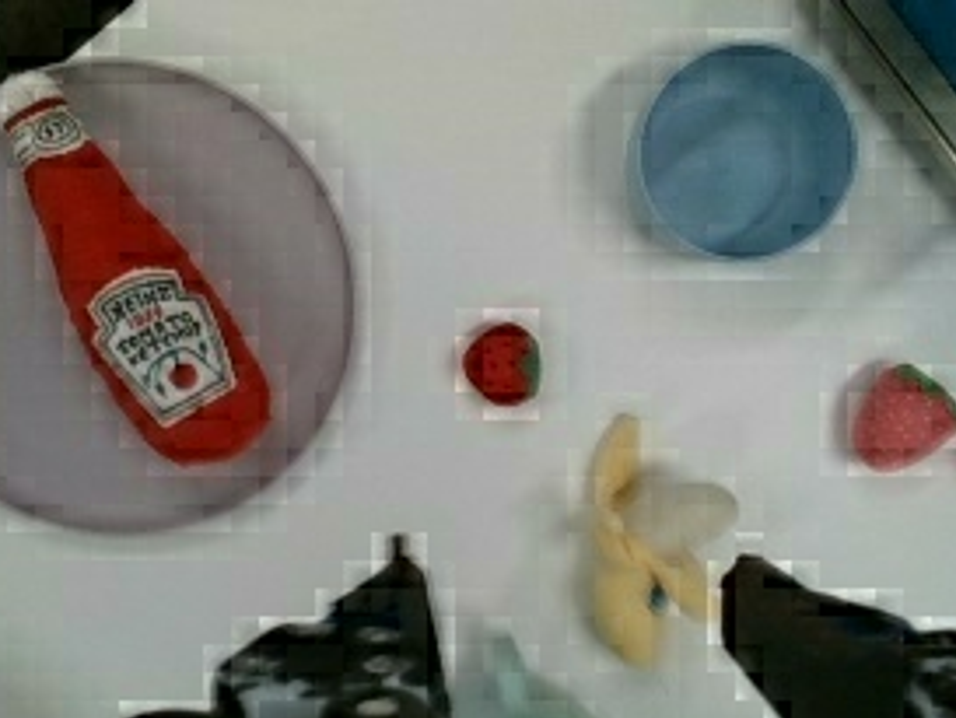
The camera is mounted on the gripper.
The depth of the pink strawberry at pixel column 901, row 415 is 580 mm.
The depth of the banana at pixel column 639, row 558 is 578 mm.
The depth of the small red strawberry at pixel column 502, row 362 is 591 mm.
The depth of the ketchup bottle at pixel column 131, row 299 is 523 mm.
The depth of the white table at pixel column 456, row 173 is 596 mm.
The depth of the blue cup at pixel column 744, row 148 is 590 mm.
